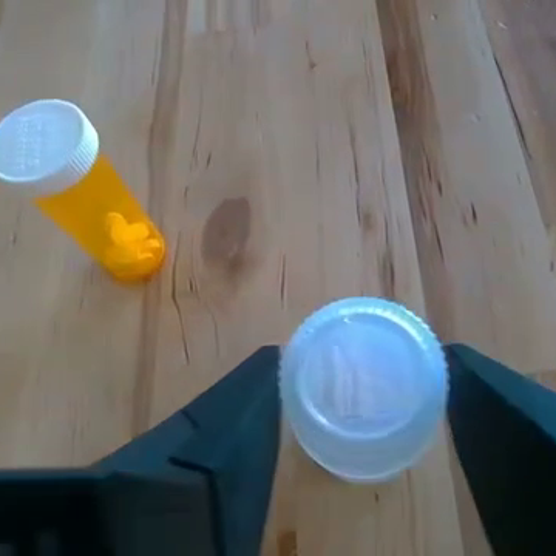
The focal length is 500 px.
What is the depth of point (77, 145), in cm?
12.3
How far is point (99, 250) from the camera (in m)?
0.155
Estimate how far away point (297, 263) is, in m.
0.168
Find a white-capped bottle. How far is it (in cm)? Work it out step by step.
Pixel: (363, 385)
Endpoints: (362, 297), (362, 482)
Apparent span = 482 - 297 = 185 px
True span ≈ 3.6 cm
Distance from the camera = focal length * true span / apparent span = 500 * 3.6 / 185 = 9.7 cm
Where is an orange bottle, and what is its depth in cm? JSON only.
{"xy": [73, 184], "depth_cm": 12.5}
